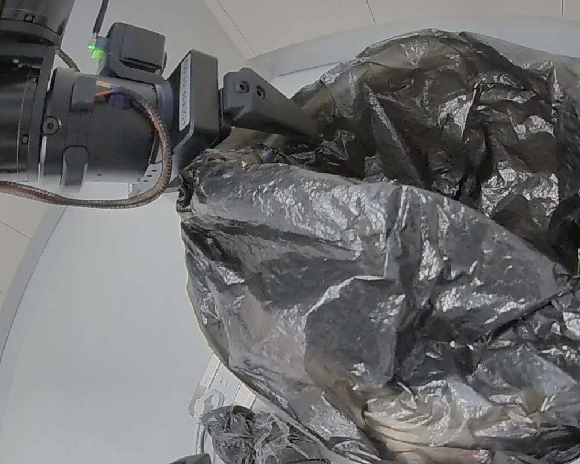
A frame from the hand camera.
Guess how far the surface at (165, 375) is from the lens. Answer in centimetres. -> around 48.9 cm
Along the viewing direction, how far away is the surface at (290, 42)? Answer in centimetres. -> around 77.1 cm
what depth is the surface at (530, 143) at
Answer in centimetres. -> around 16.5 cm
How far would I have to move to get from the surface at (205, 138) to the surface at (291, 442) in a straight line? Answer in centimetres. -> around 27.7 cm
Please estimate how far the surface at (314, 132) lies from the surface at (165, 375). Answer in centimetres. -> around 49.5 cm
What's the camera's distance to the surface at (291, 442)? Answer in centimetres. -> around 25.2 cm
